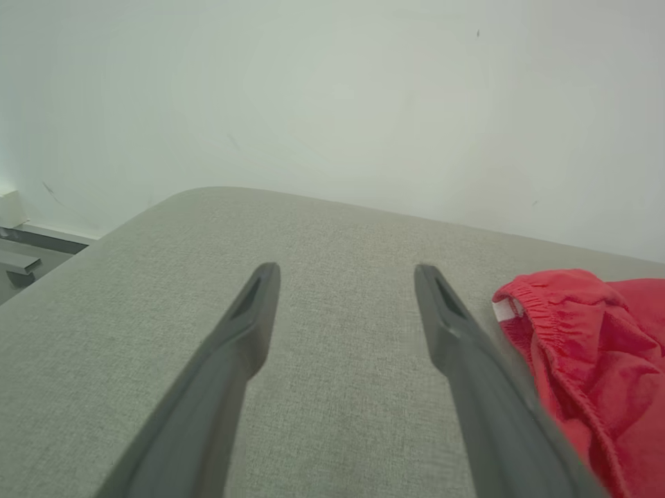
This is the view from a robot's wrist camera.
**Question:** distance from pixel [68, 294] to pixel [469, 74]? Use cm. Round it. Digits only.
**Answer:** 61

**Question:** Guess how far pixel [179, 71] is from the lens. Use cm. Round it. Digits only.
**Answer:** 63

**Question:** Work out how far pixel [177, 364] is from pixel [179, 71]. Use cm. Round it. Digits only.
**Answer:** 60

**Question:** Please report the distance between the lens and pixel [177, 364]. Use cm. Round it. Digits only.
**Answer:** 23

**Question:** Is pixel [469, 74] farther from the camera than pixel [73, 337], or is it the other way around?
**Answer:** pixel [469, 74]

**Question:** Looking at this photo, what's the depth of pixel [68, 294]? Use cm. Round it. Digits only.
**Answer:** 28

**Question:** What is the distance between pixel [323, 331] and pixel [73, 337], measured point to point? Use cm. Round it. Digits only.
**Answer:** 18

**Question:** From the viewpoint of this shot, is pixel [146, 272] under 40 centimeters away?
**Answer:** yep

